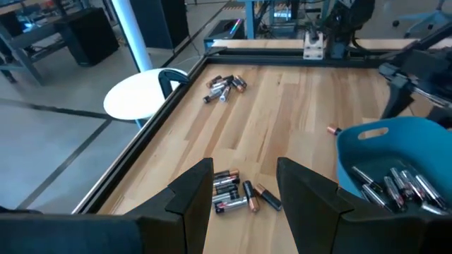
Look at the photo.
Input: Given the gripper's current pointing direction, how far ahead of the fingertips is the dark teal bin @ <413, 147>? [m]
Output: 0.213 meters
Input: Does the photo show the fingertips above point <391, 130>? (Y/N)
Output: N
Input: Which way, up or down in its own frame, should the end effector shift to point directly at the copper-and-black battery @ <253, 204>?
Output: down
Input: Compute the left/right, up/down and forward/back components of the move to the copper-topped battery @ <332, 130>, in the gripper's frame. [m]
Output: right 0.187 meters, down 0.094 meters and forward 0.308 meters
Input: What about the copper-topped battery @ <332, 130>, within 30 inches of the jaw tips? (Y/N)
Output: Y
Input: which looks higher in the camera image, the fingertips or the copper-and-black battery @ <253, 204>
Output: the fingertips
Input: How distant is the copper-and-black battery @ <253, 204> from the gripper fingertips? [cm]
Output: 24.1 centimeters
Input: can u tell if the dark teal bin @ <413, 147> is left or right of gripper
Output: right
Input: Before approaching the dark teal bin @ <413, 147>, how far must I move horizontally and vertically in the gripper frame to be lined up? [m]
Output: right 0.267 meters and down 0.086 meters
